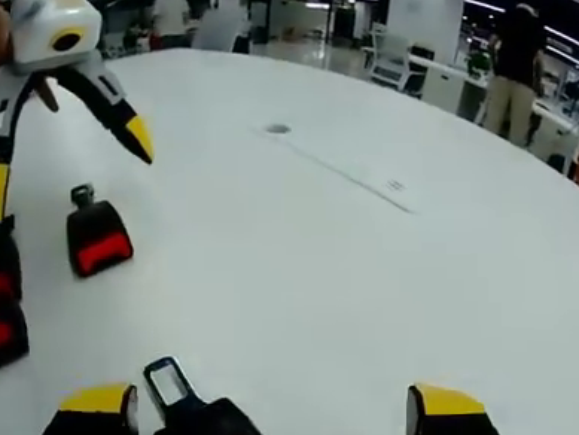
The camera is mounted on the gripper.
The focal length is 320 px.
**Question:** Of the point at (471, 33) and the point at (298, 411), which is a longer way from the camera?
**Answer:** The point at (471, 33).

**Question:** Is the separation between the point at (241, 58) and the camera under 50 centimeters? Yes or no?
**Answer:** No.

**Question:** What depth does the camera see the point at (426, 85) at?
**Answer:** About 290.1 centimeters.

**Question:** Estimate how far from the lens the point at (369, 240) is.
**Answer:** About 28.7 centimeters.

